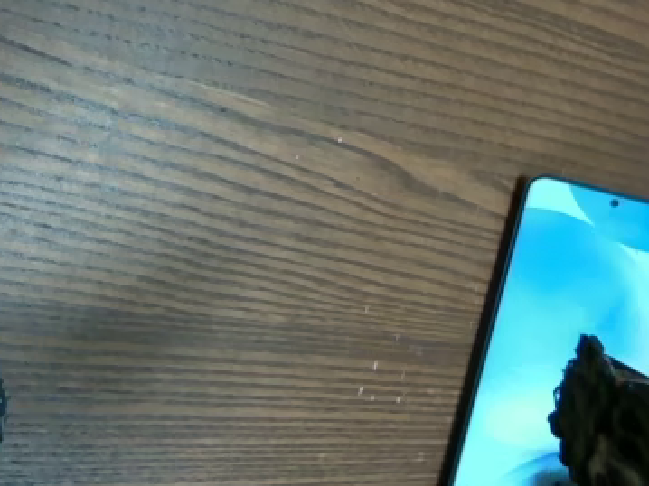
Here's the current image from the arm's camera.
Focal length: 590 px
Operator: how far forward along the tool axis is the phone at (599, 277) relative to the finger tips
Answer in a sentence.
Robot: Ignoring sideways offset, the phone at (599, 277) is ahead of the fingertips along the gripper's pointing direction by 16.2cm.
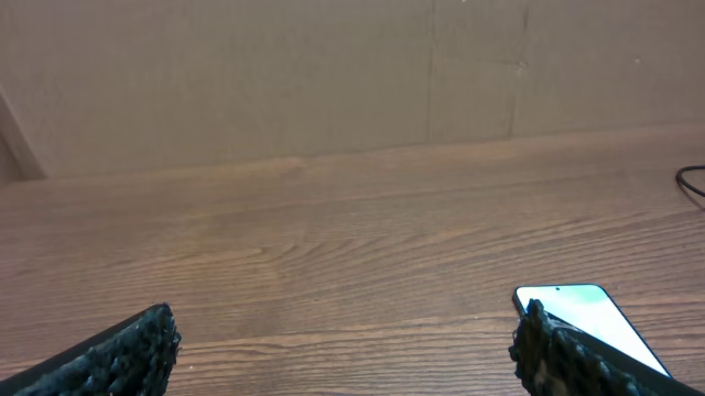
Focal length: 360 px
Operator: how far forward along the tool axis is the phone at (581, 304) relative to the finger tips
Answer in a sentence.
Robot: Ignoring sideways offset, the phone at (581, 304) is ahead of the fingertips along the gripper's pointing direction by 15.1cm.
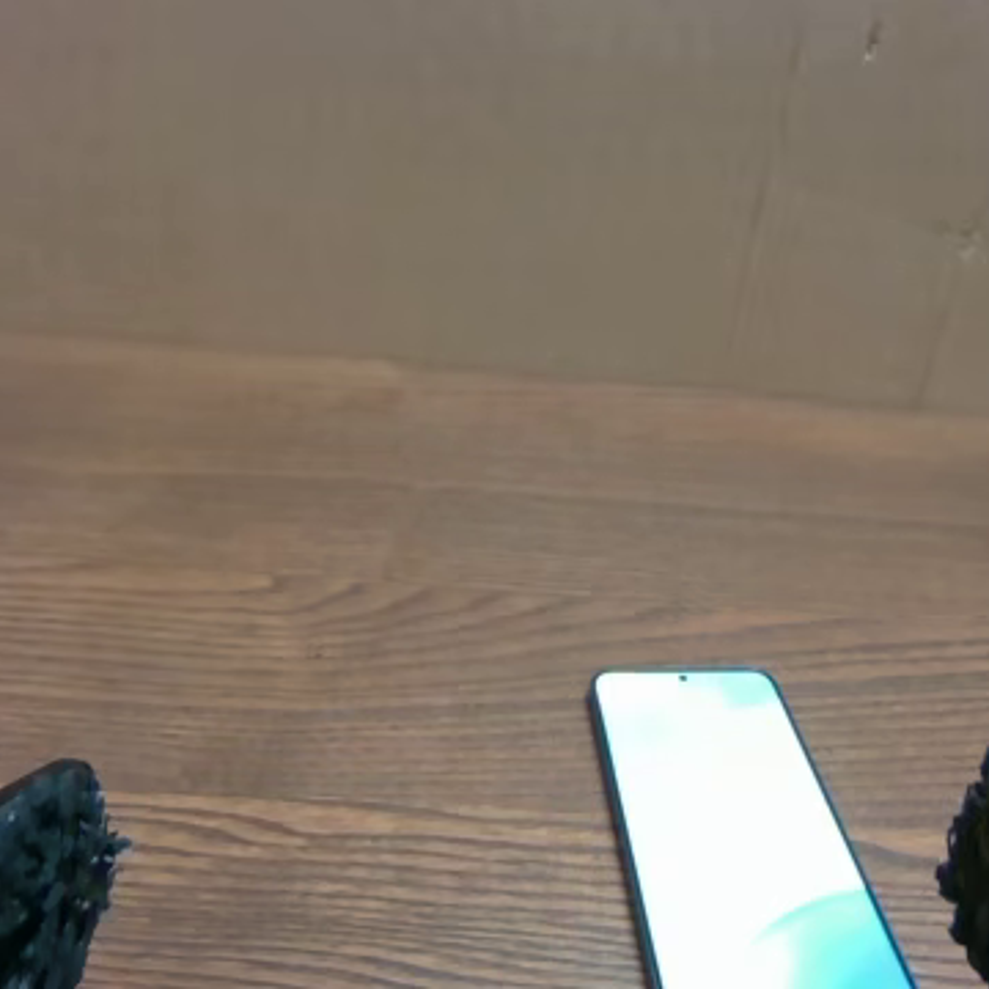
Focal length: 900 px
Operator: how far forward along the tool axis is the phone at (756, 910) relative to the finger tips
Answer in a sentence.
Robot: Ignoring sideways offset, the phone at (756, 910) is ahead of the fingertips along the gripper's pointing direction by 11.7cm.
